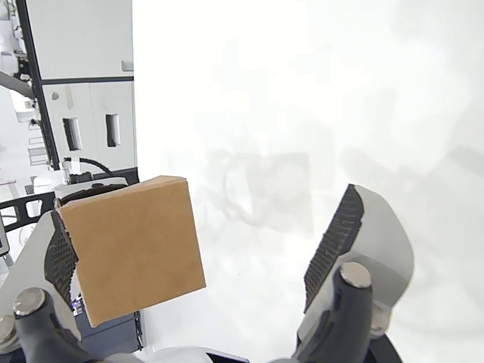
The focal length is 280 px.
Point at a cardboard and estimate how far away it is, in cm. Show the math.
Pixel: (135, 241)
Edge pixels: (119, 189), (152, 304)
Size in the image = sqrt((152 - 119)^2 + (304 - 189)^2) = 120 px
Physical size: about 8.2 cm
Depth = focal length * physical size / size in the image = 280 * 8.2 / 120 = 19.1 cm
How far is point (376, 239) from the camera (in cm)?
7.9
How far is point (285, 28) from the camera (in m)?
0.241
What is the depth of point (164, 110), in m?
0.524
